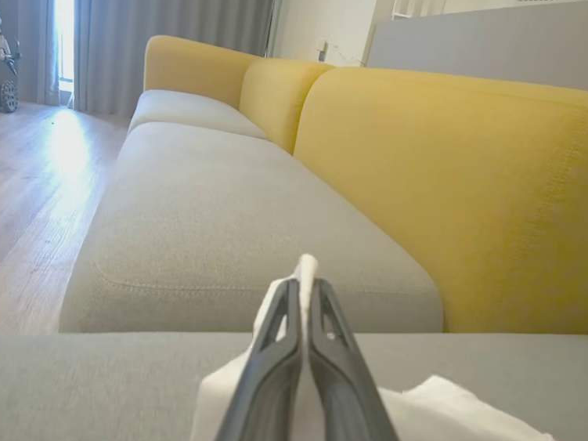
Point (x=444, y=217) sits 704 millimeters from the camera.
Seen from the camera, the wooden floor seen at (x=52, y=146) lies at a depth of 2116 millimeters.
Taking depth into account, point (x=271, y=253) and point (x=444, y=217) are 347 millimeters apart.
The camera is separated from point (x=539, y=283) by 587 millimeters.
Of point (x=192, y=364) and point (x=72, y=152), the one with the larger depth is point (x=72, y=152).
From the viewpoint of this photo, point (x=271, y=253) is 561 millimeters away.
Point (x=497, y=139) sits 629 millimeters from the camera.
